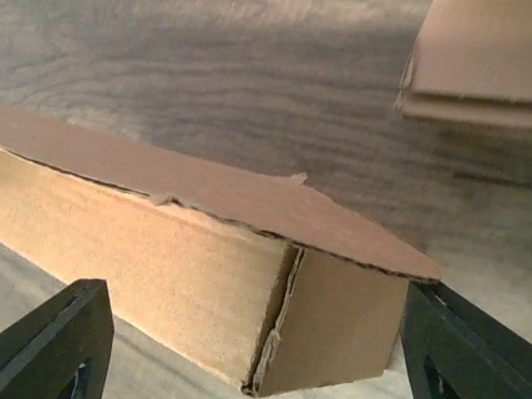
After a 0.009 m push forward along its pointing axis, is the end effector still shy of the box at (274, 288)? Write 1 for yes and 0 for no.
1
